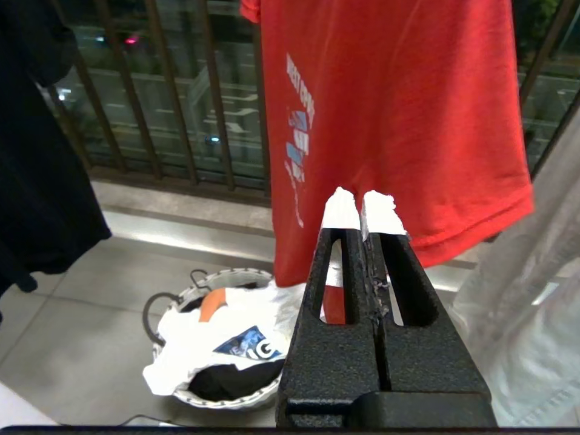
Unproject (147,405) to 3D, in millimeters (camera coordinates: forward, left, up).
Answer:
(1263, 440, -587)

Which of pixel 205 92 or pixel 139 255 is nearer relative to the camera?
pixel 205 92

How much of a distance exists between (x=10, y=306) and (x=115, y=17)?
3.642 feet

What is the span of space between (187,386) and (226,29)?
0.90m

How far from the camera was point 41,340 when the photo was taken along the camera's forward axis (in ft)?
4.68

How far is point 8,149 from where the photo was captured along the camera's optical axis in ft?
2.45

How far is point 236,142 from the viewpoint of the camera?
52.52 inches

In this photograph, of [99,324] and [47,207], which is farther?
[99,324]

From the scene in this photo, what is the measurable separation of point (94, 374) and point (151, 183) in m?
0.67

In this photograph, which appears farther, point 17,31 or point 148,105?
point 148,105

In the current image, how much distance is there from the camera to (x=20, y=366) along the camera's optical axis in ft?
4.51

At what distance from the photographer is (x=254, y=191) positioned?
4.709 feet

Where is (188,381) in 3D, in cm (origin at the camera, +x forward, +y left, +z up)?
(96.2, 23.9, -39.3)

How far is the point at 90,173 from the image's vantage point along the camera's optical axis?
1517mm

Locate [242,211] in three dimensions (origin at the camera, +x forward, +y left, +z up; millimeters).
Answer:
(1386, 159, 22)

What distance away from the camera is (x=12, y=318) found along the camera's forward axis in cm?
148.6

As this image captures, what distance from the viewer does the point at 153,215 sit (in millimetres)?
1447

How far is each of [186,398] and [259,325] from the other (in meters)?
0.23

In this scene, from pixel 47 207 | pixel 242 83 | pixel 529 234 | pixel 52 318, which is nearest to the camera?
pixel 529 234

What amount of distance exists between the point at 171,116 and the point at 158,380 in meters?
0.80

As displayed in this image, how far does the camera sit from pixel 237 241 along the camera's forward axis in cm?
151.1

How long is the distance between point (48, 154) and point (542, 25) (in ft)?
3.41

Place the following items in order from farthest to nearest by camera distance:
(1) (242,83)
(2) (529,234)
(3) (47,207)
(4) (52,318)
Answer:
1. (4) (52,318)
2. (1) (242,83)
3. (3) (47,207)
4. (2) (529,234)
